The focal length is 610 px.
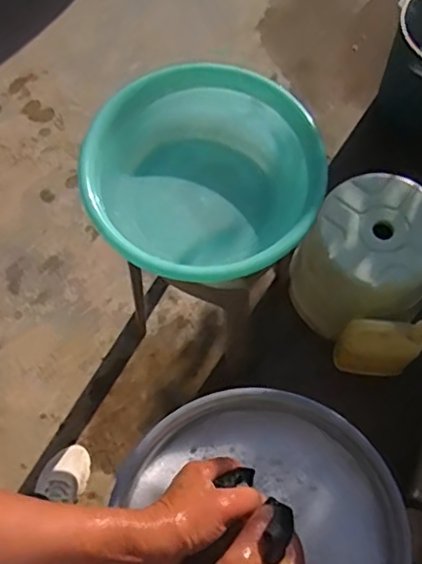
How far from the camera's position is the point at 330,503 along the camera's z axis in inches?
29.81

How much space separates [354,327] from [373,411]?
0.797 ft

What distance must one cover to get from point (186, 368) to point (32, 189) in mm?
589

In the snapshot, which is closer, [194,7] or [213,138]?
[213,138]

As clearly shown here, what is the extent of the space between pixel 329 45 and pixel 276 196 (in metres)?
0.904

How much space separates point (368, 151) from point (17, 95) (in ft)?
2.886

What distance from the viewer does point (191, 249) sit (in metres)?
0.925

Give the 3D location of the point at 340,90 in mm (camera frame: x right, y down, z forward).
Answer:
(329, -484, 1615)

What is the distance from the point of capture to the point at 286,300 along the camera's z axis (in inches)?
54.50

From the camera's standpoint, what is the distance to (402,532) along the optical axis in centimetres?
72.4

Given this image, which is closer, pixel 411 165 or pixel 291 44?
pixel 411 165

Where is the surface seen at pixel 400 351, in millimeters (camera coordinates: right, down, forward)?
(365, 134, 1175)

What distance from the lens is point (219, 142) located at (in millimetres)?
965

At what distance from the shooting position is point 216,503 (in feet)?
1.468

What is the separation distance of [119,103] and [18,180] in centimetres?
69.3

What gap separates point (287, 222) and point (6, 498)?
580 millimetres

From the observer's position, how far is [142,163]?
3.156 ft

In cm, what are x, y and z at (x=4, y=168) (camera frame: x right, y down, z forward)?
(-50.8, -27.6, 152.1)

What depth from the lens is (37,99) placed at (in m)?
1.582

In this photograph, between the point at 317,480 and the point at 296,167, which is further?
the point at 296,167

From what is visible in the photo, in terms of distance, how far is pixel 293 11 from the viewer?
1.722 m

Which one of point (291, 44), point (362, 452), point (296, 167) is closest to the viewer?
point (362, 452)

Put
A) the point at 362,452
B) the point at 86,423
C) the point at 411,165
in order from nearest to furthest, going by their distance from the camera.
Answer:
1. the point at 362,452
2. the point at 86,423
3. the point at 411,165
